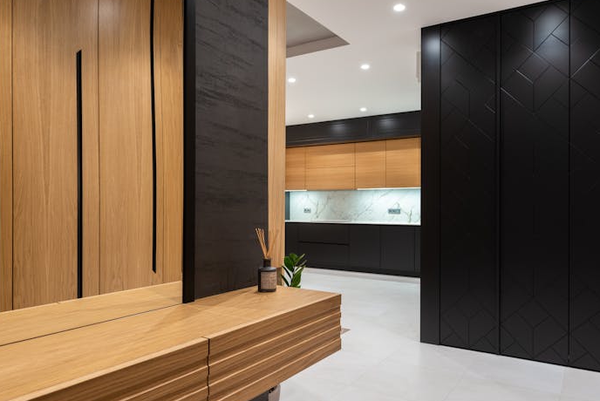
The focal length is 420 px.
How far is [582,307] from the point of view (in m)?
2.77

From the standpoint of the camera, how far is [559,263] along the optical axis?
2.86 meters

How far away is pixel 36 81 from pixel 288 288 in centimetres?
112

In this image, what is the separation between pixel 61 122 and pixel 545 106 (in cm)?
306

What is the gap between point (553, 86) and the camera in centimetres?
291

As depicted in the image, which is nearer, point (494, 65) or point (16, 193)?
point (16, 193)

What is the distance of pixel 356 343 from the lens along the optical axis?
3.41 meters

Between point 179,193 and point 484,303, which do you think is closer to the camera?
point 179,193

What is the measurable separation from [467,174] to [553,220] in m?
0.67

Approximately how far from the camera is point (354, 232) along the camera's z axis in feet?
22.5

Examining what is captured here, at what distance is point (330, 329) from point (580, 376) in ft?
7.13

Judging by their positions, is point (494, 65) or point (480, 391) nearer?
point (480, 391)

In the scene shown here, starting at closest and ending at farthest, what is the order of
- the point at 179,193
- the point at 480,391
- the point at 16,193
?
the point at 16,193
the point at 179,193
the point at 480,391

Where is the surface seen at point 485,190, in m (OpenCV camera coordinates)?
(1.40, -0.08, 3.12)

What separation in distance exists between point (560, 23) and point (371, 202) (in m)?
4.57

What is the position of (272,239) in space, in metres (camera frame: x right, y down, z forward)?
(-0.12, 0.17, 1.78)

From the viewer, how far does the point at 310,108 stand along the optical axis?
6.28 meters

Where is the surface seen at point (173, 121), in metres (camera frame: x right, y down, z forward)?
(-0.40, -0.25, 1.33)

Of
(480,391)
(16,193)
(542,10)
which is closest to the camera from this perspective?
(16,193)

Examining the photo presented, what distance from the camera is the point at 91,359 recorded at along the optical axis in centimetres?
87

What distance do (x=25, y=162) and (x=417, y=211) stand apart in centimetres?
636

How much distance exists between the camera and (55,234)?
949 millimetres

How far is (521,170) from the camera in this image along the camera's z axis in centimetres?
302
